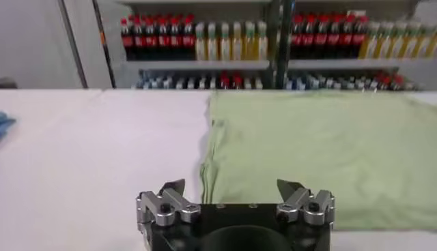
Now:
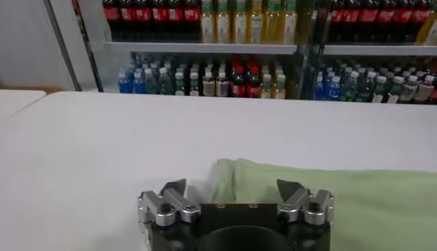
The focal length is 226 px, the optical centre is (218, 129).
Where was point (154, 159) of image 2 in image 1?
[171, 114]
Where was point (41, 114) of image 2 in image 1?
[106, 99]
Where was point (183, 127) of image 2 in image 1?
[185, 103]
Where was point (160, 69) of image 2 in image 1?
[164, 82]
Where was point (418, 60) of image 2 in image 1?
[367, 71]
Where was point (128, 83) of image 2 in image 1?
hidden
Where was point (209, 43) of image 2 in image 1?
[202, 61]
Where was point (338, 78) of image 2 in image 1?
[303, 85]
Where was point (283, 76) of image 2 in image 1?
[261, 86]
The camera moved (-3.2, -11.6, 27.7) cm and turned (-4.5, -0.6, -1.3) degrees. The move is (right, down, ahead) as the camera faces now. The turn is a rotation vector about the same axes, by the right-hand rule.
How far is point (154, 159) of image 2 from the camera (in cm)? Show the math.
Same point in image 1: (171, 114)
Lens distortion: small
Without the rotation = (171, 114) rotated by (4.5, 0.6, 1.3) degrees = (174, 95)
Disparity in y = 95 - 159 = -64 px
Pixels from centre = 95 - 129 = -34 px
Depth = (focal length * move down - pixels from centre * move ahead) / disparity = (226 * (-11.6) - (-34) * 27.7) / (-64) = (-2621.6 - (-941.8)) / (-64) = -1679.8 / (-64) = 26.2 cm
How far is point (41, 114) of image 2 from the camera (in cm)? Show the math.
Same point in image 1: (106, 99)
Lens distortion: small
Without the rotation = (106, 99) rotated by (4.5, 0.6, 1.3) degrees = (108, 78)
Disparity in x = 108 - 41 = 67 px
Pixels from centre = 108 - 218 = -110 px
Depth = (focal length * move right - pixels from centre * move ahead) / disparity = (226 * (-3.2) - (-110) * 27.7) / 67 = (-723.2 - (-3047)) / 67 = 2323.8 / 67 = 34.7 cm
